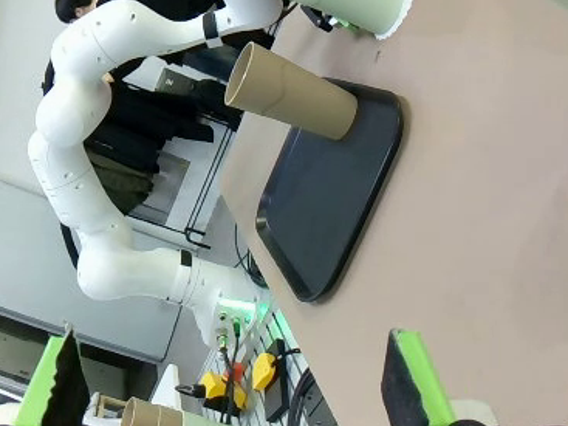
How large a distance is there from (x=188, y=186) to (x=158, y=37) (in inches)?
145.83

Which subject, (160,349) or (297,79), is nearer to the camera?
(297,79)

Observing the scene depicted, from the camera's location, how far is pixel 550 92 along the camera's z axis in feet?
1.30

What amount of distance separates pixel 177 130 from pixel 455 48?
3.76 metres

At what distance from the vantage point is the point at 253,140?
1.12 m

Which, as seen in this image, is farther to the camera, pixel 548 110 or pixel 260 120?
pixel 260 120

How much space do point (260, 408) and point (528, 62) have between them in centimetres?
79.4

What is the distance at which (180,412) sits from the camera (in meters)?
0.91

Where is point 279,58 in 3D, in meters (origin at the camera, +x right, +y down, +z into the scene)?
(-0.004, -0.188, 0.666)

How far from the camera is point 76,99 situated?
2.882ft

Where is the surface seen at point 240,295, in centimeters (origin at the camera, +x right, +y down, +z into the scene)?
(-8.8, 17.1, 115.4)

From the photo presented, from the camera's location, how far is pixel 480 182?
0.45 metres

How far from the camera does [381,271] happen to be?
0.54 metres

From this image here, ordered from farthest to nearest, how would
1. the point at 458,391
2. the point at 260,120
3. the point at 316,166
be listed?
the point at 260,120 > the point at 316,166 > the point at 458,391

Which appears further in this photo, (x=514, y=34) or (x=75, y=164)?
(x=75, y=164)

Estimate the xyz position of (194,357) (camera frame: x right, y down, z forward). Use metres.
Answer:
(-0.648, 1.071, 4.028)

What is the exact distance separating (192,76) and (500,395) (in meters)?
4.21

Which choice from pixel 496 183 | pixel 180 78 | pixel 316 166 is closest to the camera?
pixel 496 183

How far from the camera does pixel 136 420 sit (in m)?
0.86

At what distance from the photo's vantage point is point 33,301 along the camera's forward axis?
4.31 m

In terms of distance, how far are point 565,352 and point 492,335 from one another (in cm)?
7.0

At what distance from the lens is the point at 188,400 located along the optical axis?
1.22 m

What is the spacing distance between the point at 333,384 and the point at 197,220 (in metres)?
4.14
